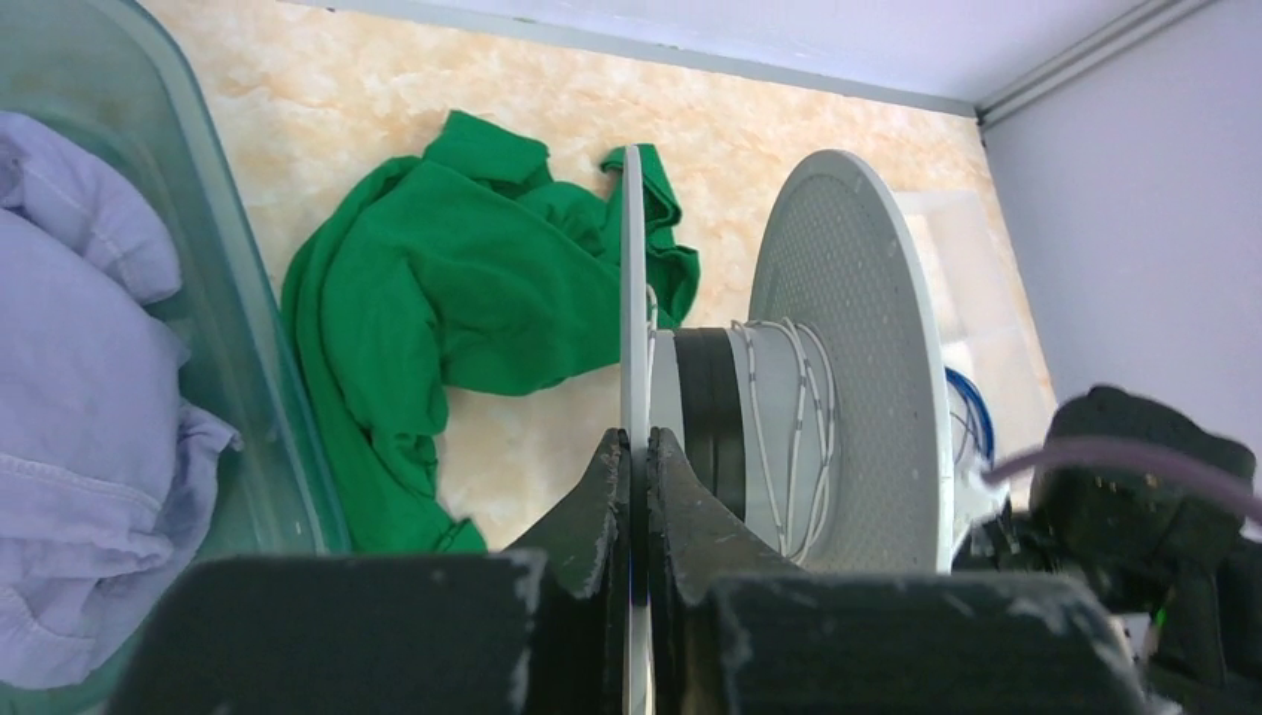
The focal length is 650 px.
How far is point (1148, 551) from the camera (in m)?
0.27
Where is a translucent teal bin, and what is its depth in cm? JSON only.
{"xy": [94, 67], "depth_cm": 31.6}
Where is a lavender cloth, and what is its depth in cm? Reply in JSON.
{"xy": [112, 447], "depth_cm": 27.9}
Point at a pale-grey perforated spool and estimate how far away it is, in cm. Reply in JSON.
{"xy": [838, 279], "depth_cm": 18.5}
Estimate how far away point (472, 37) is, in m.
0.47
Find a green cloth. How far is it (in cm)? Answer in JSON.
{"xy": [453, 276], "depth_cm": 35.9}
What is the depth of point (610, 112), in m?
0.52
